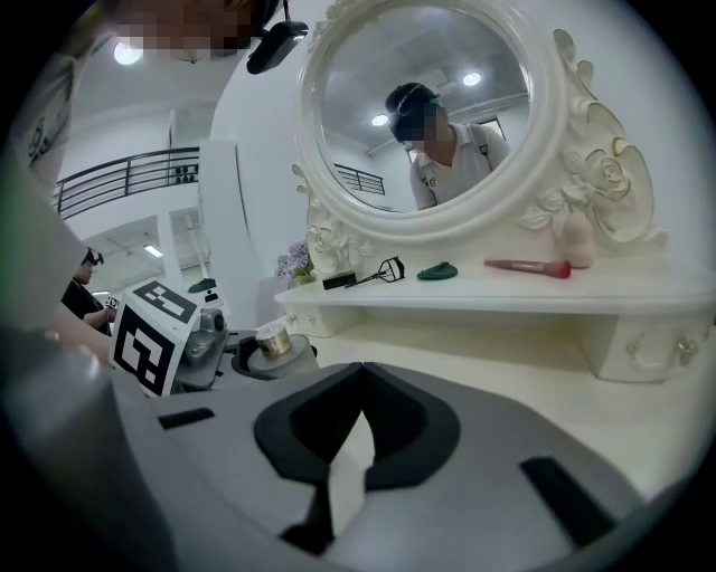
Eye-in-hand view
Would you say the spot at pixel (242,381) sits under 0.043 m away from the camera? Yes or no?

No

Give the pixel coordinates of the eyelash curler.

(384,273)

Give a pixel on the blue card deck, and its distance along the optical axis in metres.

Blue card deck not found

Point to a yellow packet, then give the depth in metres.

Not in the image

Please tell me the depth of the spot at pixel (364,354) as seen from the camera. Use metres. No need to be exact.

0.24 m

